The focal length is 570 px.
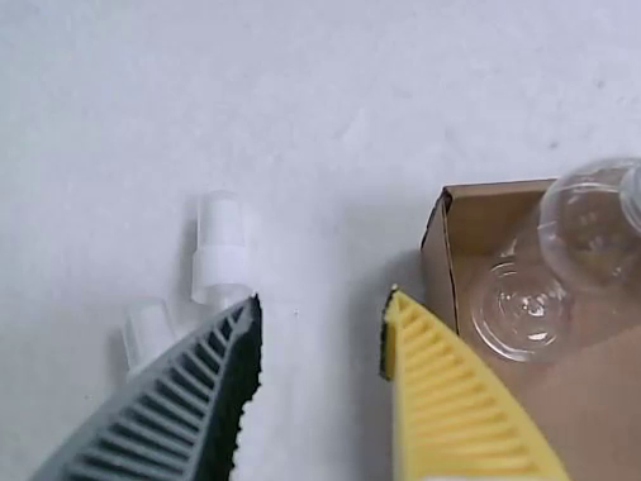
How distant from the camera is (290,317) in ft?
0.72

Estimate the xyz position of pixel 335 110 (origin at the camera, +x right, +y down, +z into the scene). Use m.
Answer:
(0.006, -0.057, 0.251)

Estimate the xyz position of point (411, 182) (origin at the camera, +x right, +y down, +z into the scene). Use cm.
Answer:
(3.8, -2.4, 24.0)

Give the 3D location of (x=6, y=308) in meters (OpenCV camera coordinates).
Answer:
(-0.120, 0.026, 0.217)

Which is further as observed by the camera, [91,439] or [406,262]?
[406,262]

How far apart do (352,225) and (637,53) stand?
0.506 feet

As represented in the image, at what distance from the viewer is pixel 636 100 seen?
0.26 metres

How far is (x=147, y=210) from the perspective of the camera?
0.23 meters

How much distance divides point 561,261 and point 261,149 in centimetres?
13.6

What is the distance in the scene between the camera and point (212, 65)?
258 millimetres

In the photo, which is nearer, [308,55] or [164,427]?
[164,427]

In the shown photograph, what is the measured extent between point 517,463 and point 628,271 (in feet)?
0.22

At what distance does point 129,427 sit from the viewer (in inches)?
3.59

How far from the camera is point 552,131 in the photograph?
25.0cm

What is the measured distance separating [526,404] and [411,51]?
156 millimetres

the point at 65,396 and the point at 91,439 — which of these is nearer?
the point at 91,439

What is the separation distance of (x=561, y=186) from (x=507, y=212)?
0.05 meters

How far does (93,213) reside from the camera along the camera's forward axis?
0.760 ft

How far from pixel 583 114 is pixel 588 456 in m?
0.14

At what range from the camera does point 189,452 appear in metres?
0.09

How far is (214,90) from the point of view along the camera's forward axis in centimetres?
25.3
